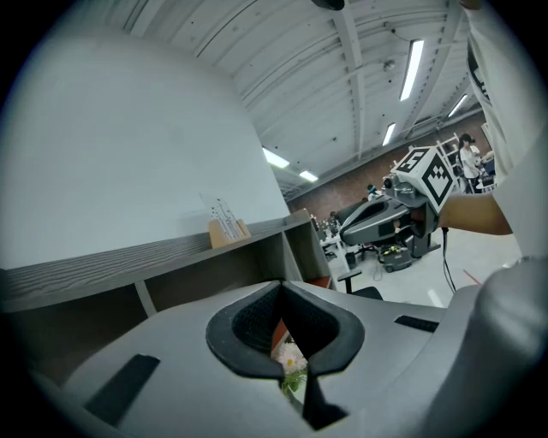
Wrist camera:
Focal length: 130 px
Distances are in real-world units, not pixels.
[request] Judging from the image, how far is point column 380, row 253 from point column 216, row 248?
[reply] Approximately 94.1 inches.
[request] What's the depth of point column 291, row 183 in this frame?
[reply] Approximately 181.2 inches.
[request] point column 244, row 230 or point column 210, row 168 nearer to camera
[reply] Point column 244, row 230.
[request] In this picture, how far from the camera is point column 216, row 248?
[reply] Approximately 7.7 inches.
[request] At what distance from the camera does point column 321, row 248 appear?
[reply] Approximately 21.9 inches.
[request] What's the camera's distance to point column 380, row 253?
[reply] Approximately 67.1 inches.
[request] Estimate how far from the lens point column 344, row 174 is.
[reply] Approximately 180.9 inches.
